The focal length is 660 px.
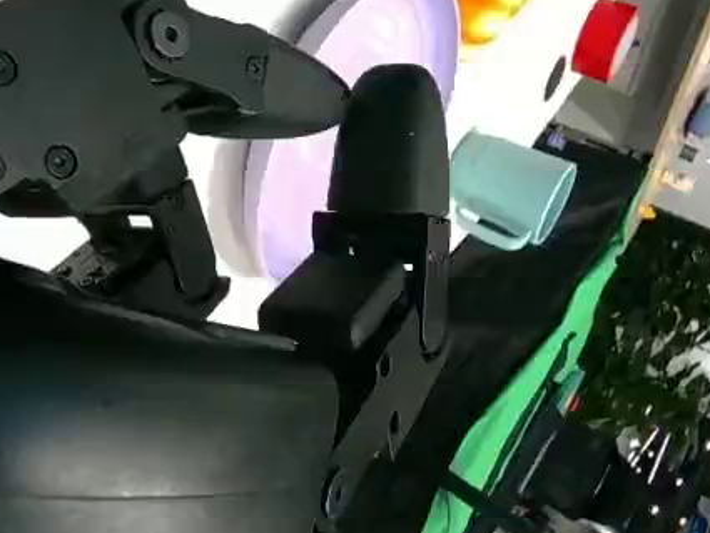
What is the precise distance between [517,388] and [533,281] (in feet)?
0.599

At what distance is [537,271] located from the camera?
1076 mm

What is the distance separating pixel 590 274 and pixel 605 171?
0.697 feet

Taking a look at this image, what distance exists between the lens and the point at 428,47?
0.410 m

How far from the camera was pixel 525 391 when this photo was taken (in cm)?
106.3

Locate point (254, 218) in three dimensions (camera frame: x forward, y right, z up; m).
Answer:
(0.312, -0.048, 0.023)

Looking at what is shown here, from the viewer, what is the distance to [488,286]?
1.044 m

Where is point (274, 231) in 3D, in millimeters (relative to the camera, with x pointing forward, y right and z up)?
(358, -44, 19)

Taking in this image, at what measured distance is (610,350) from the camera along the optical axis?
155.93 inches

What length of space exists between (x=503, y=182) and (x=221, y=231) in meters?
0.312

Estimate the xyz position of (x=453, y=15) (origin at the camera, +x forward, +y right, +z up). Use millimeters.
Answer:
(392, 60, 153)

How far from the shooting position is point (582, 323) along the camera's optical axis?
1.279 m

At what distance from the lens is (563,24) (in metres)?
0.702

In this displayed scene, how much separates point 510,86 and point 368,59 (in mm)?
315

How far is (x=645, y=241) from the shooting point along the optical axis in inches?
148.14

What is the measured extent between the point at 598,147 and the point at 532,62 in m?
0.618

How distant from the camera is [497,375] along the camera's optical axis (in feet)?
3.146

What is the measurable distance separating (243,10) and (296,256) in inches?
6.13
